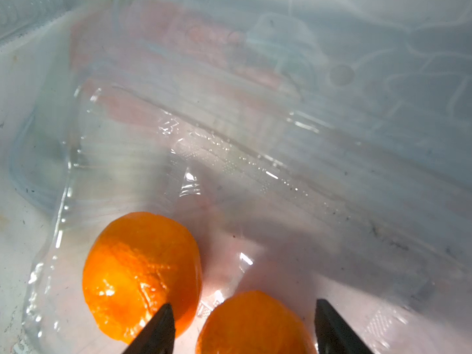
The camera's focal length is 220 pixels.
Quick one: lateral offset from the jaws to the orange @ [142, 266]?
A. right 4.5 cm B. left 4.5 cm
B
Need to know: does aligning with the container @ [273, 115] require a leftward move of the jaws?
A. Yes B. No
B
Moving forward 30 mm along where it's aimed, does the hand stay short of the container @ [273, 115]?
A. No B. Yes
B
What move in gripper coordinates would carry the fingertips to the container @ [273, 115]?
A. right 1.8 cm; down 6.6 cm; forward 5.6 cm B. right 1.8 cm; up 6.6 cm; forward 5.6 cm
B
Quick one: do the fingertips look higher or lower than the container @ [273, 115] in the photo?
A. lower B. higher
A
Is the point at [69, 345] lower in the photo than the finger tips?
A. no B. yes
B
